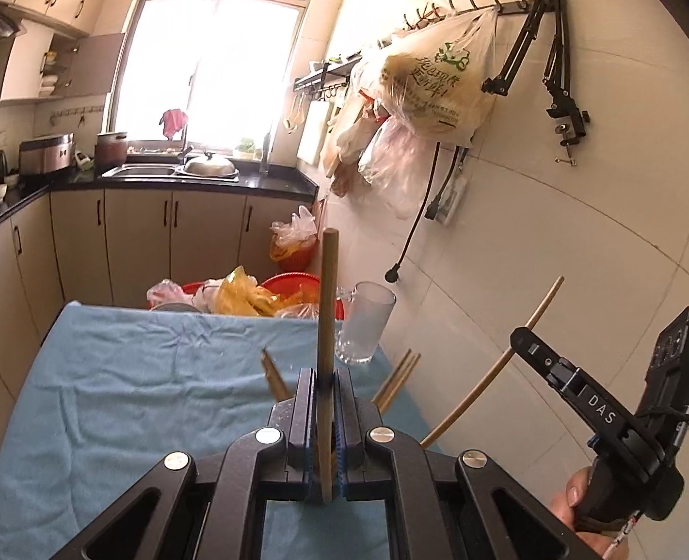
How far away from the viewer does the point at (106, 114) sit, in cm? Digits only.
120.4

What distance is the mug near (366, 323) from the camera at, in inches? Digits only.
21.1

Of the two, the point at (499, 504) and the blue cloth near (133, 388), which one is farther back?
blue cloth near (133, 388)

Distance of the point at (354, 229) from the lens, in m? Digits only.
1.048

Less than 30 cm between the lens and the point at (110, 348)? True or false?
False

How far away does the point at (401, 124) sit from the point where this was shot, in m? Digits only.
0.623

